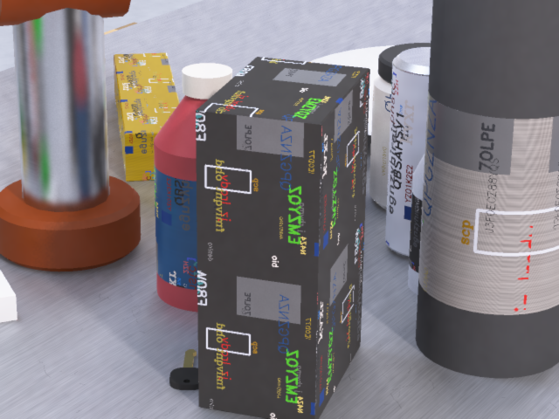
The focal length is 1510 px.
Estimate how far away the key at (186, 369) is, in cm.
85.3
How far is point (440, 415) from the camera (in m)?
0.82
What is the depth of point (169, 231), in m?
0.92
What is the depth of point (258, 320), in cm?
79.0
